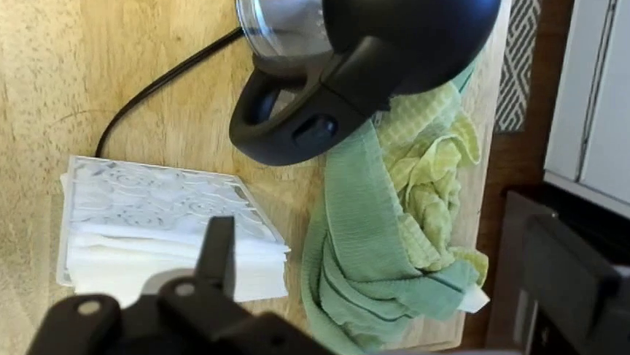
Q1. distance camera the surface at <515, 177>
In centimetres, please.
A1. 180.1 centimetres

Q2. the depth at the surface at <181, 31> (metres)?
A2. 0.459 metres

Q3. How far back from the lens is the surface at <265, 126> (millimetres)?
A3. 339 millimetres

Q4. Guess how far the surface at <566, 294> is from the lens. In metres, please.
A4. 0.141 metres

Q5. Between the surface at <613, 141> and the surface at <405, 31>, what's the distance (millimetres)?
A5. 1446 millimetres

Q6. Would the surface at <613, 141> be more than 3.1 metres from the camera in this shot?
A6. no

